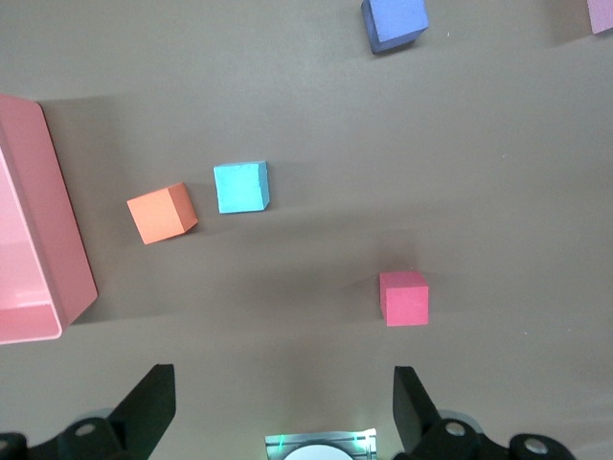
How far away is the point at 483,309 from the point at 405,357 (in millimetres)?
146

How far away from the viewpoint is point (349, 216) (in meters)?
0.545

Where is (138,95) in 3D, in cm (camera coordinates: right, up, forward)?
(-23.5, 19.0, 50.5)

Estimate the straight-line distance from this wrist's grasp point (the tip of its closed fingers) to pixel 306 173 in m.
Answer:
0.394

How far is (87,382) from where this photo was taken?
0.634 metres

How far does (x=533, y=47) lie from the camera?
1.568 feet

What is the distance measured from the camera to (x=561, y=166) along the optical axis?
0.518m

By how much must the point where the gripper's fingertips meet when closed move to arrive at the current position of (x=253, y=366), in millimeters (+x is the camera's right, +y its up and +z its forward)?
(-83, -158, 453)

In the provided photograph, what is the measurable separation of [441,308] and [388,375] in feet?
0.475

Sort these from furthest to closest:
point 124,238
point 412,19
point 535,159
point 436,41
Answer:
1. point 124,238
2. point 535,159
3. point 436,41
4. point 412,19

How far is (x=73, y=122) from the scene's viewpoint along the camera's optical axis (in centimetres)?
51.7

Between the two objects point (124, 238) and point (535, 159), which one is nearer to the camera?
point (535, 159)

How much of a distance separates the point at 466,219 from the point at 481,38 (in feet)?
0.792

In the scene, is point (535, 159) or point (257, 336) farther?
point (257, 336)

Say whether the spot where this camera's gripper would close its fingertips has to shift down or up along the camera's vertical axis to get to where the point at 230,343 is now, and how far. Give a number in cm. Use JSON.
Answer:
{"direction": "down", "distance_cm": 11.7}

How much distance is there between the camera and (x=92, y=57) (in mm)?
493

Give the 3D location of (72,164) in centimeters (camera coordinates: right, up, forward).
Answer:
(-34.3, 10.1, 53.2)

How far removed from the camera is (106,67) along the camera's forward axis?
496 millimetres

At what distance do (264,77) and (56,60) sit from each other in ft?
0.922

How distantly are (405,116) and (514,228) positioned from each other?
9.16 inches

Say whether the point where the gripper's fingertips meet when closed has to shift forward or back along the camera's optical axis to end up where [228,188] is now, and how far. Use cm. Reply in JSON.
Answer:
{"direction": "forward", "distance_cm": 30.8}

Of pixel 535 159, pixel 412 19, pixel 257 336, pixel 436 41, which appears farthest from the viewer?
pixel 257 336

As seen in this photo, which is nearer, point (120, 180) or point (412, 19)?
point (412, 19)

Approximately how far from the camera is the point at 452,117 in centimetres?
50.4

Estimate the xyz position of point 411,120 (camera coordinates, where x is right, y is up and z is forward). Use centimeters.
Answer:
(13.9, 15.6, 50.6)

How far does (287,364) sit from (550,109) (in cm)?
54.1

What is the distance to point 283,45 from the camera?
48.5 centimetres
